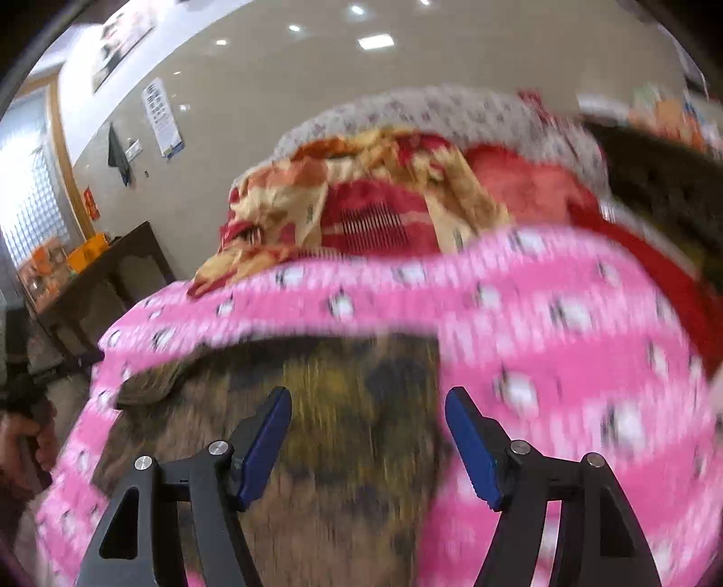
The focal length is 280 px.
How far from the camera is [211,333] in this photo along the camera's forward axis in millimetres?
361

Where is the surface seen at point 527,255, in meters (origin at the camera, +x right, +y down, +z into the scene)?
(0.219, -0.085, 0.321)

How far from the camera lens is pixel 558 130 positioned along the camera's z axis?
22.07 inches

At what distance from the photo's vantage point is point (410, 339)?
270mm

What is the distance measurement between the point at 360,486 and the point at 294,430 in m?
0.079

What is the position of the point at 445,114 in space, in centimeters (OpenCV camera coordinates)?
(23.6, -59.3, 61.8)

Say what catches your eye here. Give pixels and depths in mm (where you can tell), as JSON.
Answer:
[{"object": "grey floral sheet", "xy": [428, 109], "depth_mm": 624}, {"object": "pink blanket", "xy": [564, 361], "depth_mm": 210}, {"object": "dark table", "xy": [104, 266]}]

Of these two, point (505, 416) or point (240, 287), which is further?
point (240, 287)

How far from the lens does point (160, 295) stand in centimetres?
53.9

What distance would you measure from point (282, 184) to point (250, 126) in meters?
0.686

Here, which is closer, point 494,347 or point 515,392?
point 515,392

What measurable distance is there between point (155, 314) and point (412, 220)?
1.943ft

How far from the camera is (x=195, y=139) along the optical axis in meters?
0.980

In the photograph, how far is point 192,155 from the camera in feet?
3.404

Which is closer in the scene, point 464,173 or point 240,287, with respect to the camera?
point 240,287

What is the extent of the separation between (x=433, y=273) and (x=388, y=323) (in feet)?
0.384

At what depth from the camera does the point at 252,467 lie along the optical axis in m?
0.071

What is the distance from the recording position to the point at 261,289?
429 millimetres
